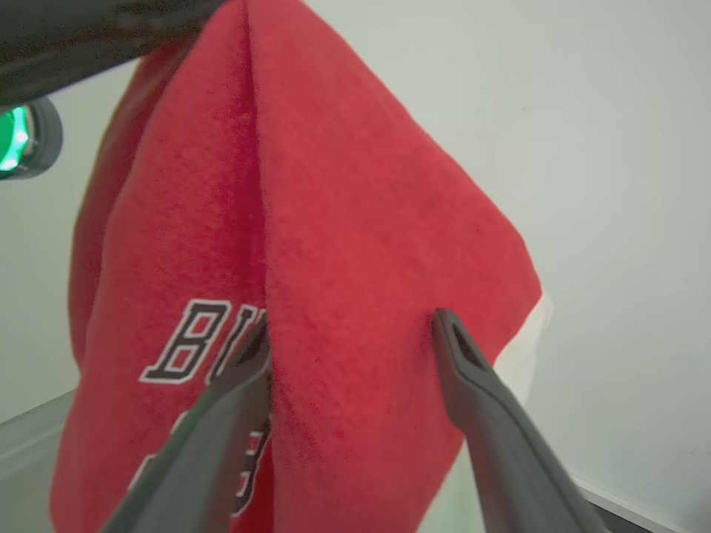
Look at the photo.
Operator: Please tell me the depth of point 546,360 as seen from the camera. Reply in plain English.
Robot: 0.522 m from the camera.
Operator: Need depth of point 669,334 from the camera. Reply in plain English.
Robot: I'd estimate 0.418 m.
Operator: How much is the distance from point 624,196 to point 532,175? Reply in plain English.
Robot: Best guess: 0.103 m.
Operator: is point 624,196 further away than 0.2 m from cam
(Y/N)
Robot: Y
Operator: Guess how far point 658,489 is from the lens. Reply in plain English.
Robot: It's 0.486 m away.
Operator: Can you tell me which is farther away, point 532,175 or point 581,61? Reply in plain English.
Robot: Point 532,175 is the farther one.
Operator: Less than 0.2 m between the lens and point 581,314? (Y/N)
Robot: N
Operator: Estimate the real-world distance between point 581,314 and point 658,489. Reply in plain English.
Robot: Around 0.287 m, point to point.
